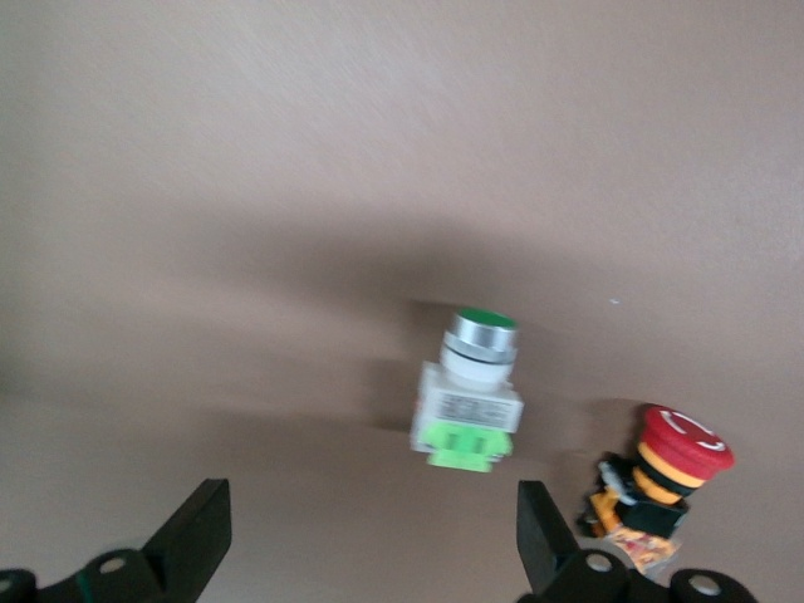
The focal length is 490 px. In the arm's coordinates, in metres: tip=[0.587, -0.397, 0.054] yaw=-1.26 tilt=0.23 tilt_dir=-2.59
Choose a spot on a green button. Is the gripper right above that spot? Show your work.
Green button: pixel (467, 388)
Going straight down, the gripper lands at: (375, 401)
Gap right in the image ≈ 0.039 m
Gap up in the image ≈ 0.016 m
Image right, in the arm's axes = (cos(yaw), sin(yaw)) = (cos(-1.26), sin(-1.26)) = (0.306, -0.952)
Image up, in the arm's axes = (-sin(yaw), cos(yaw)) = (0.952, 0.306)
Move = gap right * image right + gap up * image up = 0.039 * (0.306, -0.952) + 0.016 * (0.952, 0.306) = (0.027, -0.032) m
Target = tip + move = (0.587, -0.397) + (0.027, -0.032) = (0.614, -0.429) m
Length of the move = sqrt(0.027^2 + (-0.032)^2) = 0.042 m
Lined up (within 0.02 m)? 0.042 >= 0.02, so no
